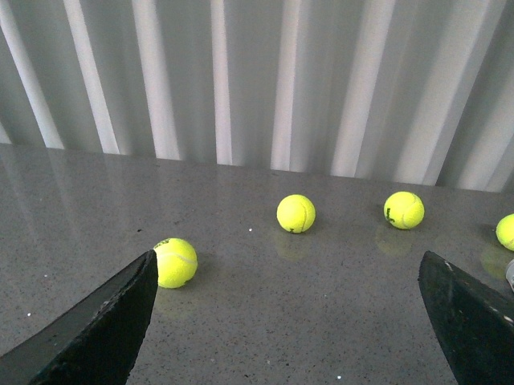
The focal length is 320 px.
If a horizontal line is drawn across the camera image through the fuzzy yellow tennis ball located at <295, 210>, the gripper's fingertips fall below it.
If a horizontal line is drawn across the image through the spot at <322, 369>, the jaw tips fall above it.
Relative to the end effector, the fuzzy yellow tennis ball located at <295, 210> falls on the right.
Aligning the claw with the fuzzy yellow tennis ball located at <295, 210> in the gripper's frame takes 5.6cm right and 21.8cm down.
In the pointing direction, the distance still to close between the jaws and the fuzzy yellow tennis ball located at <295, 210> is 37.5cm.
